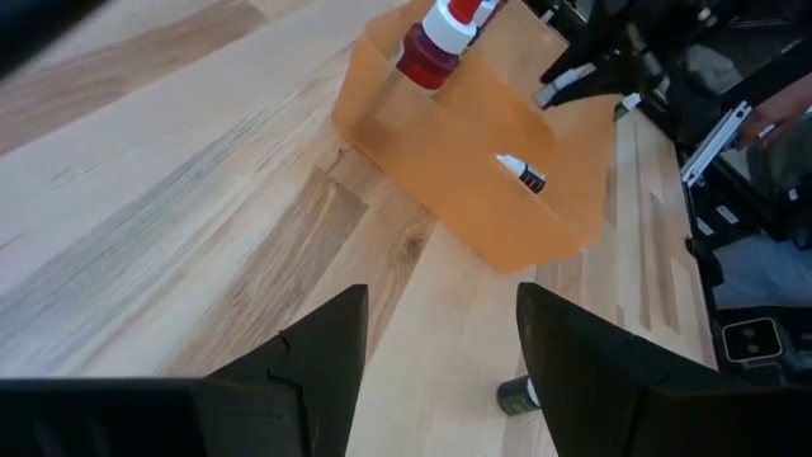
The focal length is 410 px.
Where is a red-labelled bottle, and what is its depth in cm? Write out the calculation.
Position in the image: (438, 37)
Edge pixels: (417, 23), (462, 50)
Size in the image = sqrt((462 - 417)**2 + (50 - 23)**2) = 52 px
Actual size ~ 2.8 cm
Distance = focal length * actual size / size in the image = 410 * 2.8 / 52 = 22.1 cm
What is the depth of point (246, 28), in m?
0.272
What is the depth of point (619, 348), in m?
0.068
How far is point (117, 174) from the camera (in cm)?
18.1
